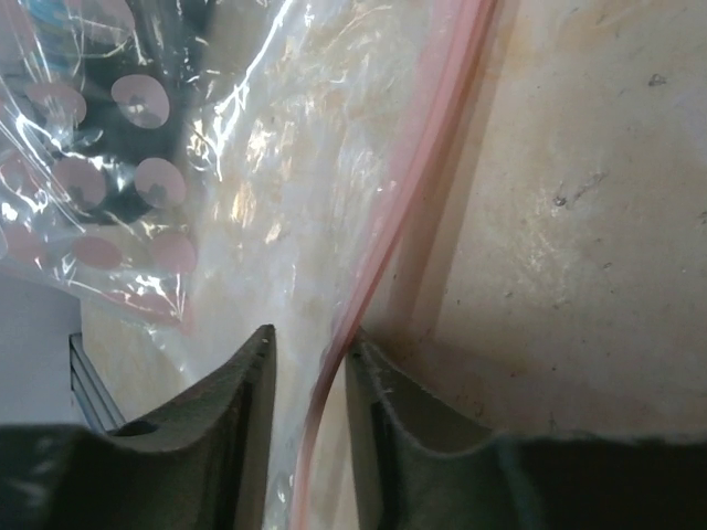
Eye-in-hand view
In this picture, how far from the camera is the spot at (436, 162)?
That's 12.5 cm.
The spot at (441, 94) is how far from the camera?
12.2 cm or so.
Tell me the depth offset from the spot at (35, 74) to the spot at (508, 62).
-9.9 cm.
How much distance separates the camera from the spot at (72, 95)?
I'd estimate 21.1 cm.
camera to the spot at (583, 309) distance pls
About 9.9 cm from the camera.
